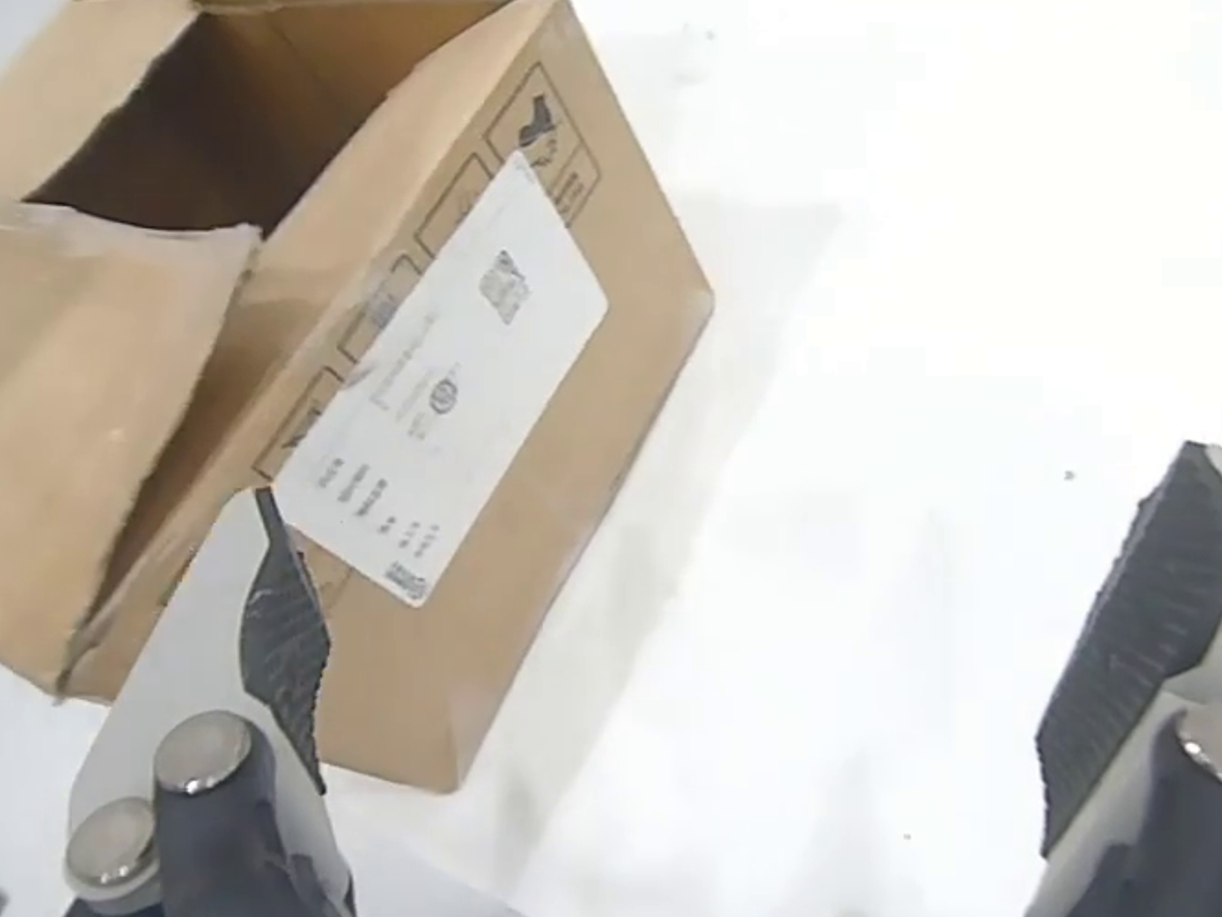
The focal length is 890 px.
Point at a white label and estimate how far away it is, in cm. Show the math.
Location: (402, 463)
Edges: (338, 557), (561, 223)
Span in pixels = √((561 - 338)² + (557 - 223)²) = 402 px
True span ≈ 12.5 cm
Distance = focal length · true span / span in pixels = 890 · 12.5 / 402 = 27.7 cm
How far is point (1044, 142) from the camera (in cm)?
38.5
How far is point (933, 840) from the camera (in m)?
0.274
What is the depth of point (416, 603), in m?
0.279
